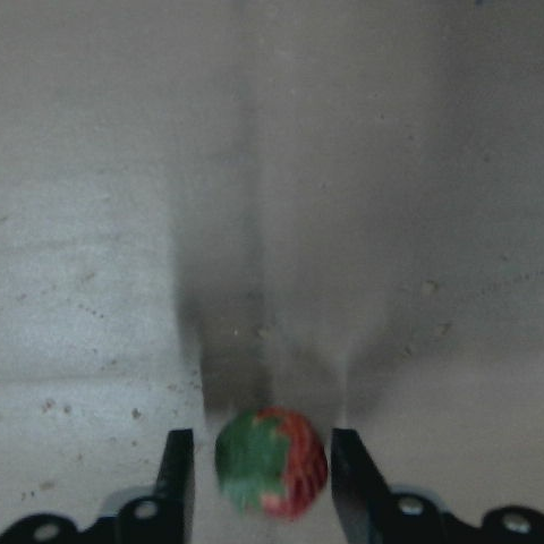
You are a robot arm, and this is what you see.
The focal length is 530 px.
lateral/vertical alignment correction for the strawberry
Roughly is fine.
Shift 0 cm to the right and 1 cm up.
